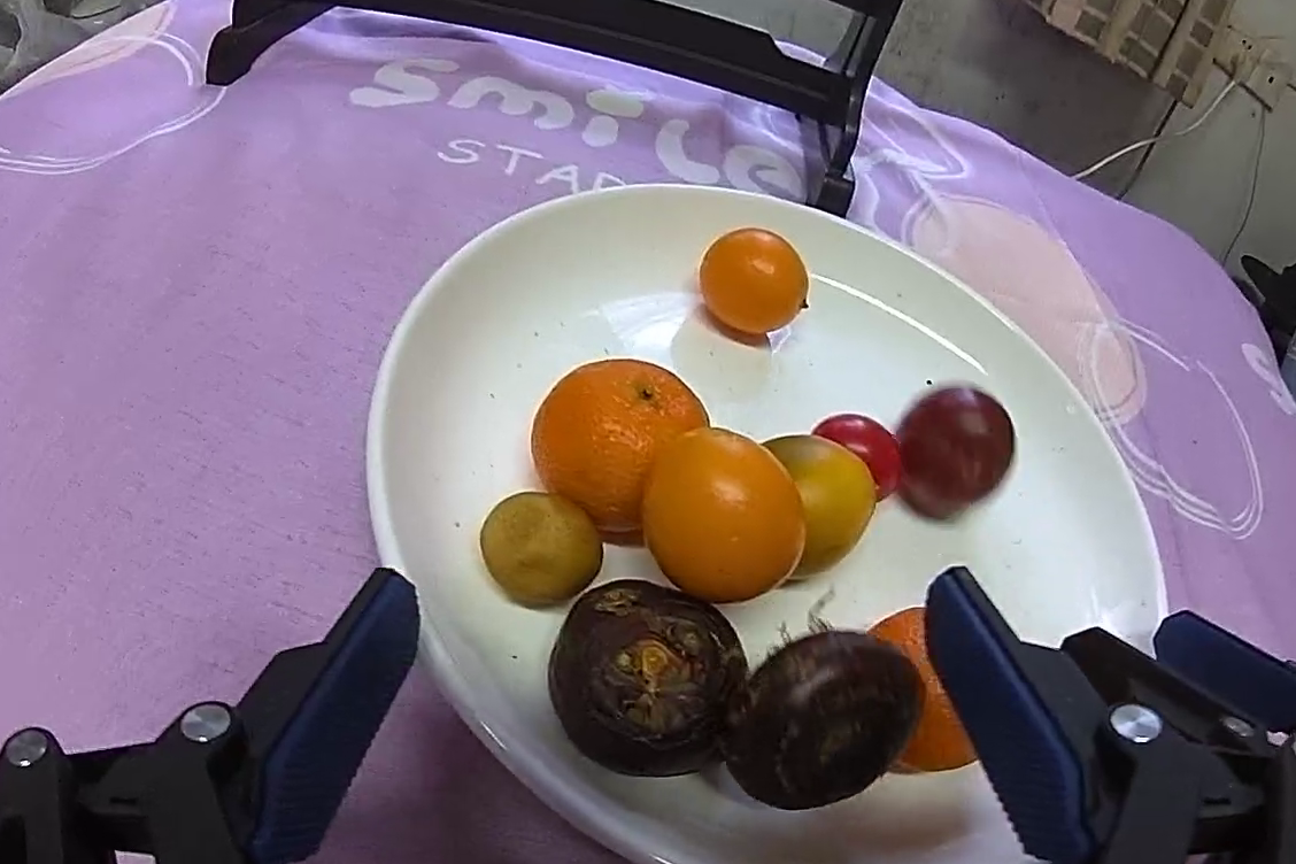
If the smooth orange fruit at (722, 515) were picked up and set down at the white plate at (475, 371), which way would it have moved across the image: left or right?
Left.
To move the dark wooden stand at (567, 15) onto the spot where the smooth orange fruit at (722, 515) is, which way and how far in camera left/right, up/down and forward/back?
Right: 6.9 cm / down: 23.7 cm / back: 20.9 cm.
To end up at the dark wooden stand at (567, 15), should the dark brown fruit at (819, 716) be nudged left or right?
Left.
